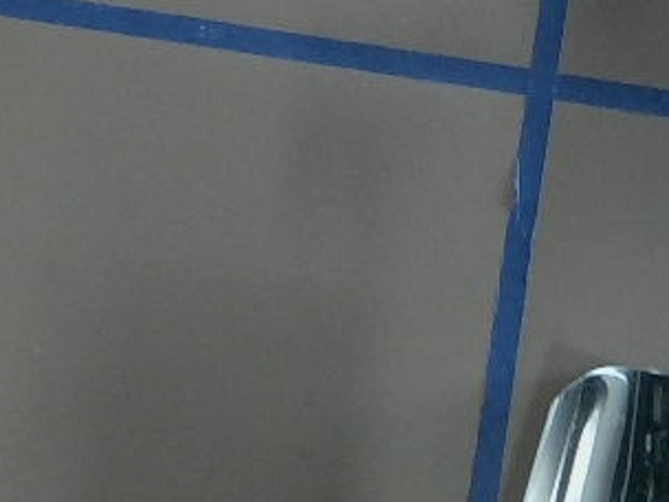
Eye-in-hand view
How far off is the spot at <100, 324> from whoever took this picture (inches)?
14.4 in
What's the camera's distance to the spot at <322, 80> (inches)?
14.3 in
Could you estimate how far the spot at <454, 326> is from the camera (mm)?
354 mm
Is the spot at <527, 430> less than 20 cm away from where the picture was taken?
no
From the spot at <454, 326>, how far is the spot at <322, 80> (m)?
0.099 m
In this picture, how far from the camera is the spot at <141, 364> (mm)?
365 mm
